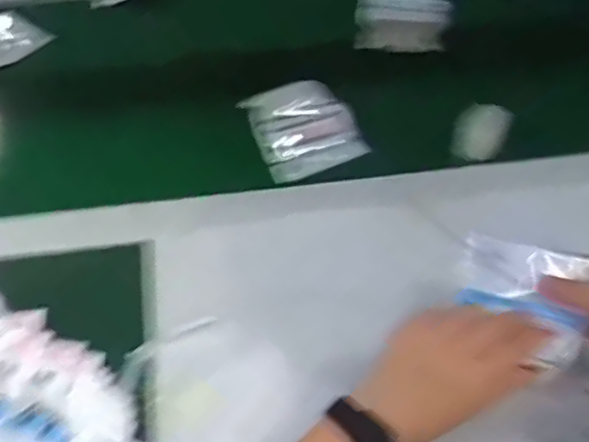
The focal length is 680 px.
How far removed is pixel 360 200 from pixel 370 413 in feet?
0.908

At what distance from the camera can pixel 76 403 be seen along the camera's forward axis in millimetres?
555

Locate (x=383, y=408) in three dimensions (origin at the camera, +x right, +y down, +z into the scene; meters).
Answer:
(0.061, 0.129, 0.464)

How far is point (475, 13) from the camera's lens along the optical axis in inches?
37.19

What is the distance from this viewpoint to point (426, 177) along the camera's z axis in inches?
27.88

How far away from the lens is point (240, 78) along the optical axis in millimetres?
913

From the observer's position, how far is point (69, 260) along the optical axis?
71.7cm

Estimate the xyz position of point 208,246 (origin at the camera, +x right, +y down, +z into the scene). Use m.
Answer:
(-0.082, 0.024, 0.640)

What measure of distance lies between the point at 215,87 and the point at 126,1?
0.173m

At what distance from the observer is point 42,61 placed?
96.1cm

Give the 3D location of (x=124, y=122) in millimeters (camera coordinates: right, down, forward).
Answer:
(-254, -147, 1000)

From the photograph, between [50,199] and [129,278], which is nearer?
[129,278]

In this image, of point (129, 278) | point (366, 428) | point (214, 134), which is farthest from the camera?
point (214, 134)

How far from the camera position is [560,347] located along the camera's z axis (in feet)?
1.639

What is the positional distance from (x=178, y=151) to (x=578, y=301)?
0.639 m

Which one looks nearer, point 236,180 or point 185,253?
point 185,253

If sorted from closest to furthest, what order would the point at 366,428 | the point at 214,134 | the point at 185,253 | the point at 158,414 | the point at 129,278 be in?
the point at 366,428
the point at 158,414
the point at 185,253
the point at 129,278
the point at 214,134

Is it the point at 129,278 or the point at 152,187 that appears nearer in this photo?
the point at 129,278

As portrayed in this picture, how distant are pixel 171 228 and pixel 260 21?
426 millimetres

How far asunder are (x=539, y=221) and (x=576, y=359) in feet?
0.752

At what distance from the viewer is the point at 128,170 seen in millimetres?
1046

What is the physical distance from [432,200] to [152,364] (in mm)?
325

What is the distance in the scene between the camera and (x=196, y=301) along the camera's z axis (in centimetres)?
61.3
